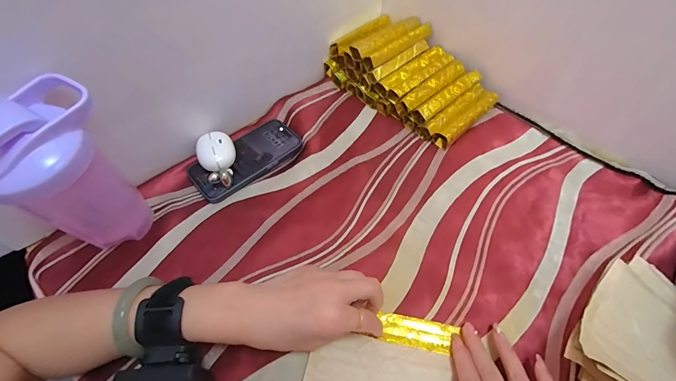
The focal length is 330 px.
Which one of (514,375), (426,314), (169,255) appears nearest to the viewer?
(514,375)

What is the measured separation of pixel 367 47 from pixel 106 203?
0.383 m

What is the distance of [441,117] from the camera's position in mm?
459

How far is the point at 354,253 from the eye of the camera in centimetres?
36.0

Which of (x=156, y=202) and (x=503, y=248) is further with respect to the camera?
(x=156, y=202)

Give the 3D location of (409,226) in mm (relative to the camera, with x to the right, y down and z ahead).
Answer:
(83, 42, 378)

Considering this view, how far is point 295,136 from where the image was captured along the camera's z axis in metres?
0.459

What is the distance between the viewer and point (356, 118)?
49.1 cm

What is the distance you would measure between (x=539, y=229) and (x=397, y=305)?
193 mm

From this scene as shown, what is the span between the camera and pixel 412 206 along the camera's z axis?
395 mm

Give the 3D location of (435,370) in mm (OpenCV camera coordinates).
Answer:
(87, 161, 292)

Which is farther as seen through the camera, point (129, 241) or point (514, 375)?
point (129, 241)

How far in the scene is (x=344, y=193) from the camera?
16.07 inches

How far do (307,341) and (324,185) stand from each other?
0.201m

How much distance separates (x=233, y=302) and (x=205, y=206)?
163mm

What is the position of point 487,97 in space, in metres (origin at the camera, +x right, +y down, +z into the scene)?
(0.223, -0.138, 0.486)

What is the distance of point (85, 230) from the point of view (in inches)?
12.53

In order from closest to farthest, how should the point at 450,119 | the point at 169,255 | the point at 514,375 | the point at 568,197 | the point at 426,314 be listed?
the point at 514,375 < the point at 426,314 < the point at 169,255 < the point at 568,197 < the point at 450,119

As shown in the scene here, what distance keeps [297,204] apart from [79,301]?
22.4 centimetres

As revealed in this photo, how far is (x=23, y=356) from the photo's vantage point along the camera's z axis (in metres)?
0.251

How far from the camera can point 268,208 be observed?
394 mm

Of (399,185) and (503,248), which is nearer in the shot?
(503,248)

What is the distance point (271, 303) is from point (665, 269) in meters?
0.395
